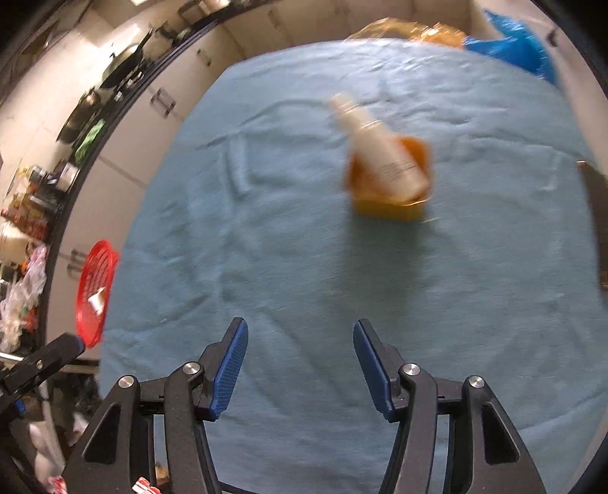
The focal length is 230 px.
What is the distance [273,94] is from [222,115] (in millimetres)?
86

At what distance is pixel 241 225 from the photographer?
216 millimetres

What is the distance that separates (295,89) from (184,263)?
0.271 metres

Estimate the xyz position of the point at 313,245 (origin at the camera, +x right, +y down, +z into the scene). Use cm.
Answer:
(1.1, -1.4, 18.6)

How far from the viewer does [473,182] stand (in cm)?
15.4

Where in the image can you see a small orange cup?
[391,207]

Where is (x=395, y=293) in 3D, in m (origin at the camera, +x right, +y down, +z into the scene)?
(0.068, 0.022, 0.155)

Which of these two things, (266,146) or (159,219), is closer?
(266,146)

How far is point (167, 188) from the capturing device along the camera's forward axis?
28.1 cm

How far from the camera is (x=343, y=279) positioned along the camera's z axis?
170 millimetres

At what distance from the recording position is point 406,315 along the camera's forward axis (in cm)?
14.8

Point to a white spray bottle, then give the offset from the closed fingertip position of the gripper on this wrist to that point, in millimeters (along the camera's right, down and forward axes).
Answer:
(380,152), offset (55, -113, 13)

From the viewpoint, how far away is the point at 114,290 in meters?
0.266

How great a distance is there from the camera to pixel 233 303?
195 millimetres

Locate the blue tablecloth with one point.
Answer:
(304, 266)

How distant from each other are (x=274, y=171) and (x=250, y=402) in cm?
21.5

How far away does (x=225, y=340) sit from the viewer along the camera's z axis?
9.6cm

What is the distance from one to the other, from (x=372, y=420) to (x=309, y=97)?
0.345m

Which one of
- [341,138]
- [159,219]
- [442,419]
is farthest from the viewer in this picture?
[159,219]

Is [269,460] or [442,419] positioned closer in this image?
[442,419]
